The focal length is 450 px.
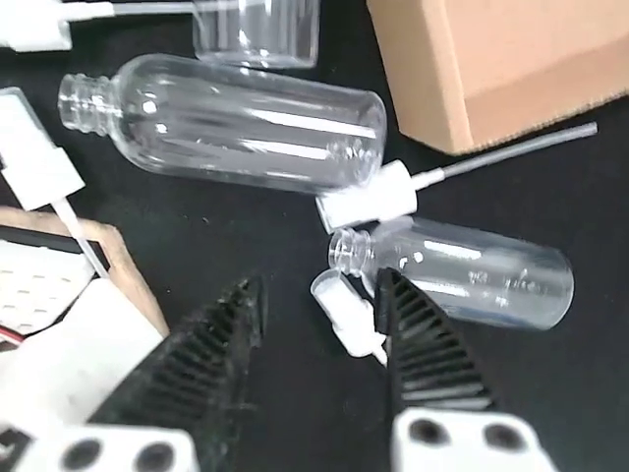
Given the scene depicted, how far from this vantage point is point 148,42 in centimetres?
17.1

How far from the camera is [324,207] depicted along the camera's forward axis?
19.1 centimetres

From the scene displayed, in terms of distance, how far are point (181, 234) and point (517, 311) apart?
15.5 centimetres

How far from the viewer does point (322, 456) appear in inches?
10.42

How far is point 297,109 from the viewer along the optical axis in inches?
6.35

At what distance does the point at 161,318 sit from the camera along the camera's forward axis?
0.21 m

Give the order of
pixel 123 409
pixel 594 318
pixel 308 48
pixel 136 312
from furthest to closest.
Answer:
pixel 594 318 > pixel 136 312 > pixel 308 48 > pixel 123 409

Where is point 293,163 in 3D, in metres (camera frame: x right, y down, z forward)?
(-0.006, -0.025, 0.167)

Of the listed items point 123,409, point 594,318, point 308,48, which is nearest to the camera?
point 123,409

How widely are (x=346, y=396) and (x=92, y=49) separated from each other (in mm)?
209

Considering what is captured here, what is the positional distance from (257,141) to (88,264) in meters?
0.09

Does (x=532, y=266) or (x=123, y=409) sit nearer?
(x=123, y=409)

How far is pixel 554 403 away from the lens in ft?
0.95

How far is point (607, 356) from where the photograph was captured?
28.2 cm

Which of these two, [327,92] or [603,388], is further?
[603,388]

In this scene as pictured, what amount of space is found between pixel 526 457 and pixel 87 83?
16.0 cm

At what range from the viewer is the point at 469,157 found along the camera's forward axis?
0.704 ft

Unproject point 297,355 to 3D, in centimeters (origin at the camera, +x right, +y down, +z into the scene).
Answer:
(-0.6, 6.7, 23.7)

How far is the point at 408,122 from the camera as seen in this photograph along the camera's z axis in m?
0.18

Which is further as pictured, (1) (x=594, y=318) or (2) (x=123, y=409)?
(1) (x=594, y=318)

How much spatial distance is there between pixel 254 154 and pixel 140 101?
0.04 m

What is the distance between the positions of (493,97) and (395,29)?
6.2 centimetres

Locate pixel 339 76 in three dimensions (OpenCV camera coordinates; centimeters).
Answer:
(1.3, -6.5, 18.9)
